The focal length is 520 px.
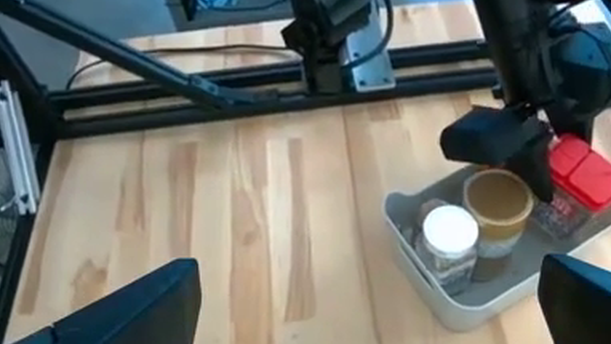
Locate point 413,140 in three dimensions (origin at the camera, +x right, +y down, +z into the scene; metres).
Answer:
(0.131, -0.038, 0.630)

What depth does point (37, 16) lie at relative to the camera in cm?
54.4

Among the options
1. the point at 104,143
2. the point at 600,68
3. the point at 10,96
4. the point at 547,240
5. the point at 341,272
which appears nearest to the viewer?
the point at 600,68

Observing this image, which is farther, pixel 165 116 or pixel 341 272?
pixel 165 116

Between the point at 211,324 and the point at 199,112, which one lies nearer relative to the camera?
the point at 211,324

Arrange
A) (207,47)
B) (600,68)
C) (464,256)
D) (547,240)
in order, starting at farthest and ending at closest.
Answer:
(207,47), (547,240), (464,256), (600,68)

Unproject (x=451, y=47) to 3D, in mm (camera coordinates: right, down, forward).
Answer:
(196, -167, 697)

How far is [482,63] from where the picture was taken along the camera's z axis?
0.688m

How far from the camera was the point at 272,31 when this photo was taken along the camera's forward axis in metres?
0.772

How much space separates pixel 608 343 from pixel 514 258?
0.430 meters

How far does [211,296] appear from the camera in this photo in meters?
0.535

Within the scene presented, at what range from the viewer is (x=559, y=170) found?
42.7 cm

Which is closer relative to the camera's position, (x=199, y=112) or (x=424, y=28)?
(x=199, y=112)

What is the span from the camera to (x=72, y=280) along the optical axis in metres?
0.563

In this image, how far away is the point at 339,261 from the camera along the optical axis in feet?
1.781

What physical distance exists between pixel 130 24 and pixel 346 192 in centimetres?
182.1

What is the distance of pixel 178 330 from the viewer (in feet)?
0.305

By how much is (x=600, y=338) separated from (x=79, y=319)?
83 millimetres

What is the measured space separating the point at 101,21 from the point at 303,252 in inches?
76.54

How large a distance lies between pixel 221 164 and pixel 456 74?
32.0 centimetres

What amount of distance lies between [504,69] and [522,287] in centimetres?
18.5

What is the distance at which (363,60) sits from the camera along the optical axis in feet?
2.167

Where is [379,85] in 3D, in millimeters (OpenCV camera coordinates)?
(94, -108, 661)
